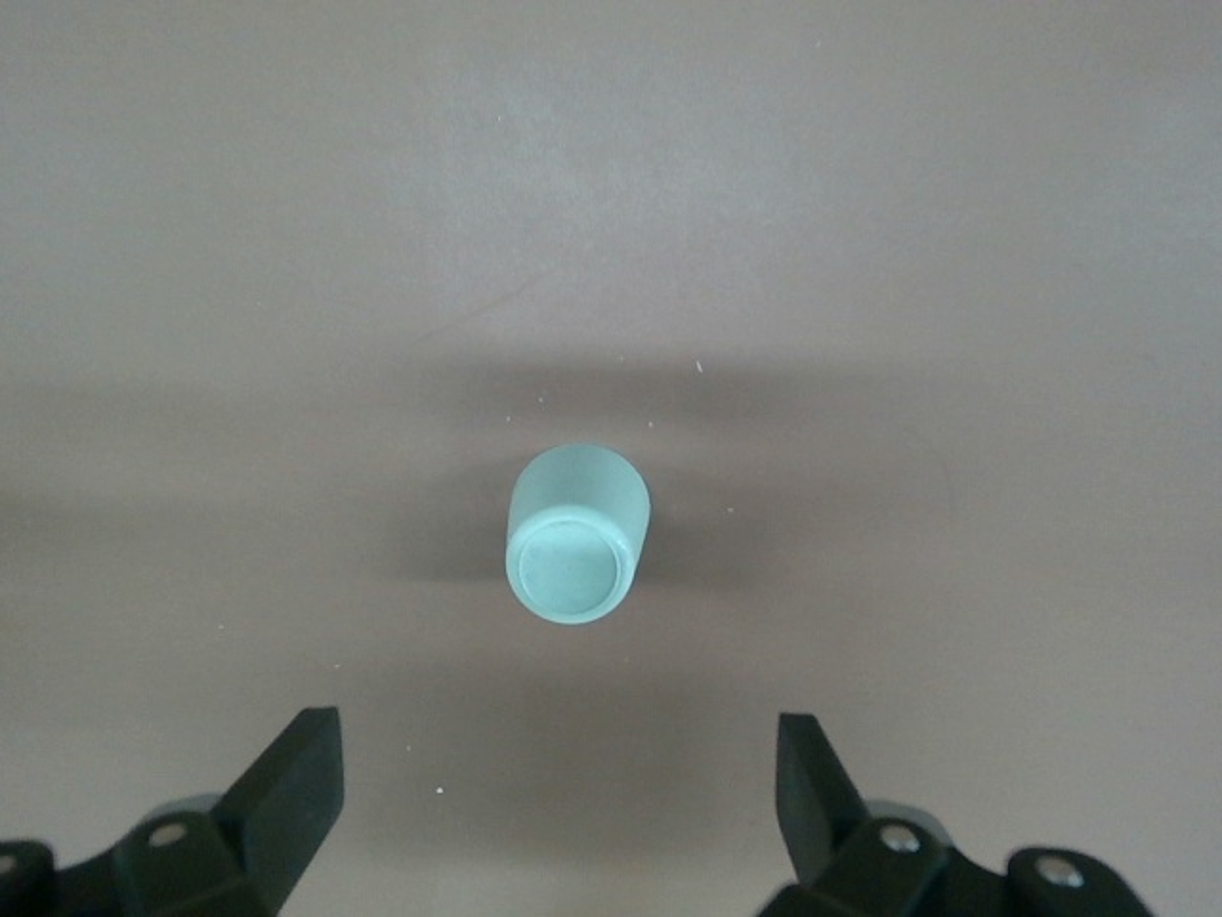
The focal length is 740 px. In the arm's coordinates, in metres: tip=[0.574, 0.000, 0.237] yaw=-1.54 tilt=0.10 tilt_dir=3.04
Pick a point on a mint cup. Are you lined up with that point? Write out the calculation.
Mint cup: at (575, 533)
Where the gripper would land: (591, 520)
Error right in the image ≈ -0.007 m
Error up in the image ≈ -0.006 m
Image right, in the arm's axes = (cos(yaw), sin(yaw)) = (cos(-1.54), sin(-1.54)) = (0.031, -1.000)
Image up, in the arm's axes = (-sin(yaw), cos(yaw)) = (1.000, 0.031)
Move = error right · image right + error up · image up = -0.007 · (0.031, -1.000) + (-0.006) · (1.000, 0.031) = (-0.006, 0.007) m
Target = tip + move = (0.574, 0.000) + (-0.006, 0.007) = (0.568, 0.007) m
Length of the move = √((-0.006)² + 0.007²) = 0.009 m
Lined up (within 0.02 m)? 0.009 < 0.02, so yes
